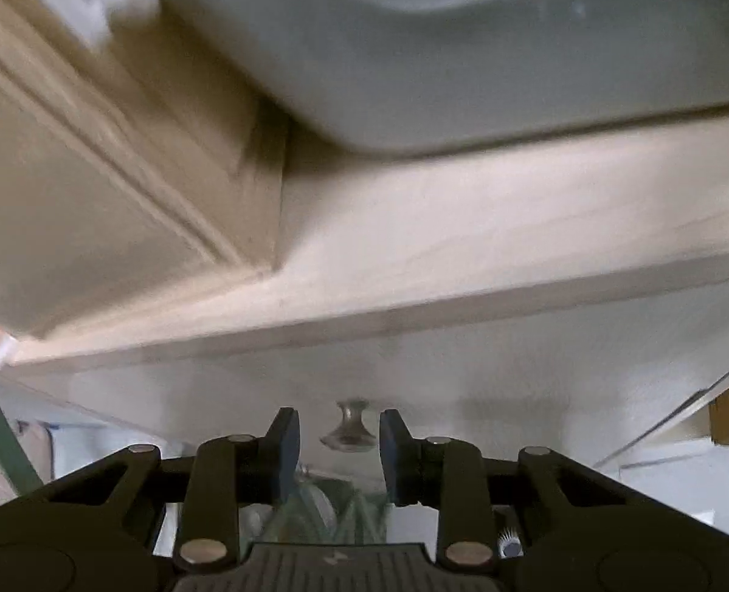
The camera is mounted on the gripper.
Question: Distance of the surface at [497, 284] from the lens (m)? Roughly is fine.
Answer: around 0.10m

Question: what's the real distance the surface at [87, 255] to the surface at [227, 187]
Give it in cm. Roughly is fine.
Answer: around 5cm

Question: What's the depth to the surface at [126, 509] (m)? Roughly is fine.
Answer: around 0.06m

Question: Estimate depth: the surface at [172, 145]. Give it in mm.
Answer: around 92mm

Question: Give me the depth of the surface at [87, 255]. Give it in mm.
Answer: around 112mm

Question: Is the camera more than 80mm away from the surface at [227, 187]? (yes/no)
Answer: yes

